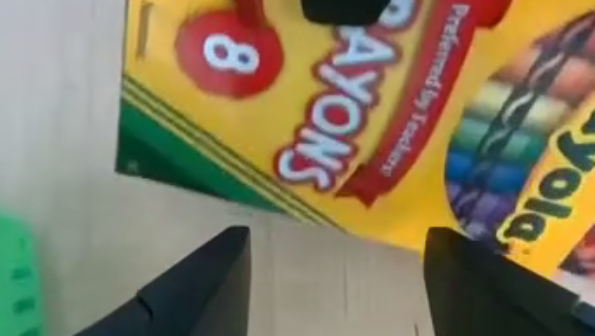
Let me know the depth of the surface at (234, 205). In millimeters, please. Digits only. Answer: 143
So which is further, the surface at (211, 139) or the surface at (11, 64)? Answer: surface at (11, 64)
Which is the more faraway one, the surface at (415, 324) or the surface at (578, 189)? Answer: surface at (415, 324)
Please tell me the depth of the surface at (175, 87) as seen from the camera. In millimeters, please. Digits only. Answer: 103
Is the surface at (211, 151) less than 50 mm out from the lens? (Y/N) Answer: N
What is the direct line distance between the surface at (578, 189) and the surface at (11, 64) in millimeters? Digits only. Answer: 141
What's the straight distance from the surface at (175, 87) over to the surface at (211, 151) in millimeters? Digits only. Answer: 14
